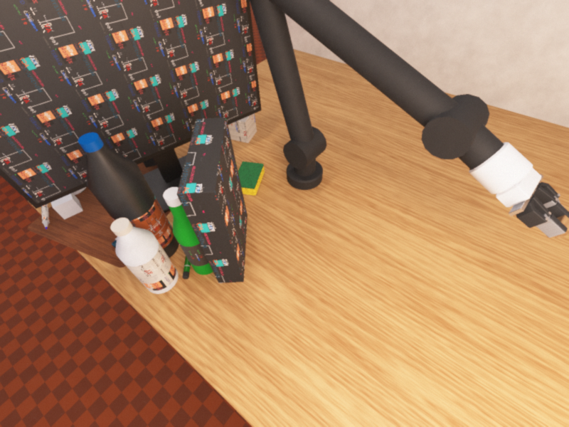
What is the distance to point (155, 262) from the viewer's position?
558 mm

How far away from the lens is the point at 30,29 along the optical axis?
0.473m

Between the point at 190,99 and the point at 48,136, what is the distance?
0.972 ft

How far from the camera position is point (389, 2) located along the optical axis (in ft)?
3.319

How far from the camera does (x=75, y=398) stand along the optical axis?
1.082 m

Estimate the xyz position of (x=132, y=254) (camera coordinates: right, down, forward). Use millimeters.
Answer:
(-266, 72, 519)

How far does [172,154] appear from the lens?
780 mm

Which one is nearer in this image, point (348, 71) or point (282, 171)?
point (282, 171)

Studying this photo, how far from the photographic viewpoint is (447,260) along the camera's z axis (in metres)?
0.652

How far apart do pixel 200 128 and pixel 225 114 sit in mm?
298

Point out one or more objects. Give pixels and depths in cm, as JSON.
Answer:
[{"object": "cube", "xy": [67, 206], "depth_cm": 75.3}, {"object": "monitor", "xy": [117, 85], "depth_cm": 59.4}, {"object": "sponge", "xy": [250, 176], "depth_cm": 79.8}, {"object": "box", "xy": [215, 198], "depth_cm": 43.0}]

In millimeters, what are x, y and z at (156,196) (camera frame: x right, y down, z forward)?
(-345, -47, 796)

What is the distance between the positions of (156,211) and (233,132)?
0.428 m

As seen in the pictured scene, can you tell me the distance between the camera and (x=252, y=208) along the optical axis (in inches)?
30.31

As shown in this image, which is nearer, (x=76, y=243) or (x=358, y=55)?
(x=358, y=55)

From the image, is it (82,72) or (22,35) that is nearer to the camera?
(22,35)

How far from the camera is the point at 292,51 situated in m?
0.604

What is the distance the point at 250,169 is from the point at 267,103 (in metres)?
0.385
